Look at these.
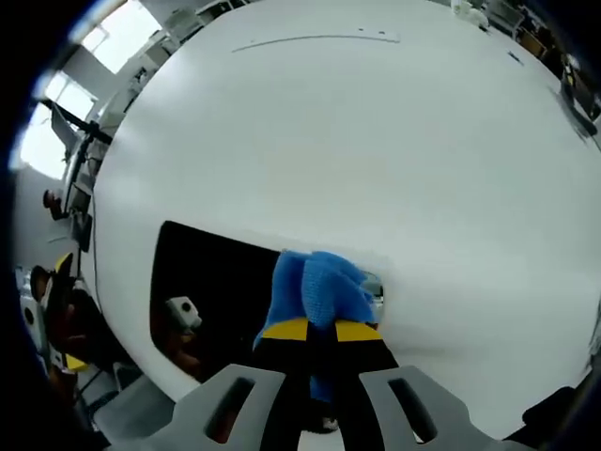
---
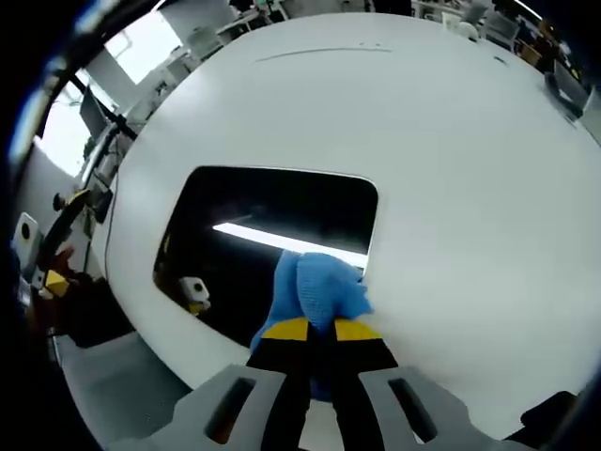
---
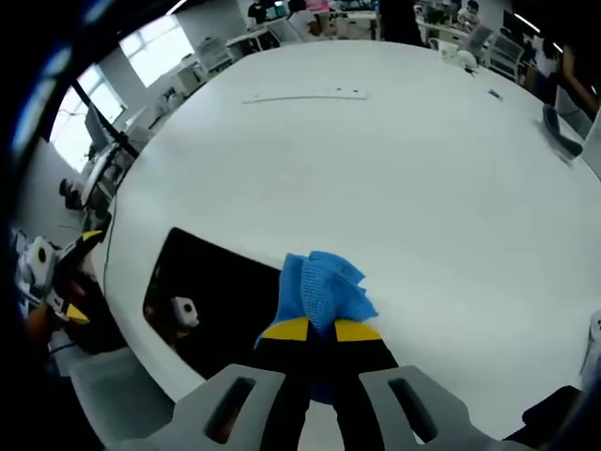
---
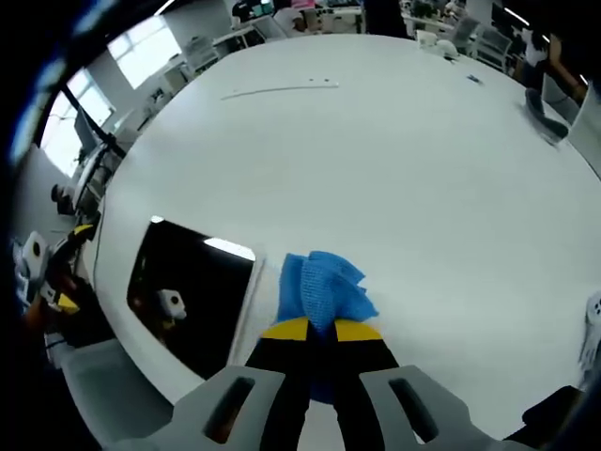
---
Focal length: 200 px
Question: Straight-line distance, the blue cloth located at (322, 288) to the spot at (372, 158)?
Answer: 7.0 in.

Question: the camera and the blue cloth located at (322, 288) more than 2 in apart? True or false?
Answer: True.

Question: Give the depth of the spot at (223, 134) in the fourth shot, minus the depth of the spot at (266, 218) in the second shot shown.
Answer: 5.3 in.

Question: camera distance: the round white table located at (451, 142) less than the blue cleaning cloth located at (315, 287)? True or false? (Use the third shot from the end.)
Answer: False.

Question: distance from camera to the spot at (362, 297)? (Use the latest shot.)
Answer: 4.4 in.

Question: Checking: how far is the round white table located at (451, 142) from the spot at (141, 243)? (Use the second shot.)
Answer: 16.4 in.

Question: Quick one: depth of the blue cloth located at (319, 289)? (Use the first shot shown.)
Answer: 4.1 in.

